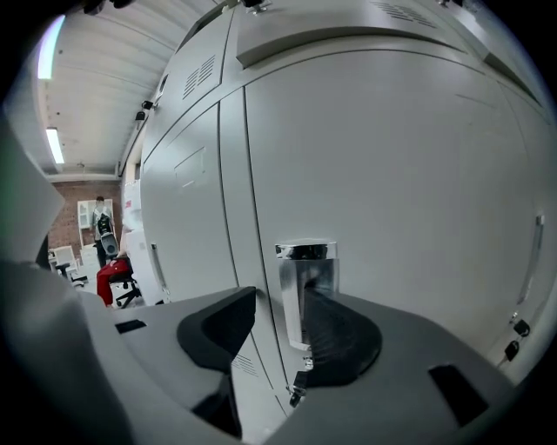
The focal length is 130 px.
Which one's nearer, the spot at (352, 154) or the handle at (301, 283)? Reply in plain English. That's the spot at (352, 154).
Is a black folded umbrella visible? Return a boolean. false
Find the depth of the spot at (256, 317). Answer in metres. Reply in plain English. Somewhere near 0.109 m.
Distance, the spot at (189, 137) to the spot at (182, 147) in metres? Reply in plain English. 0.017 m
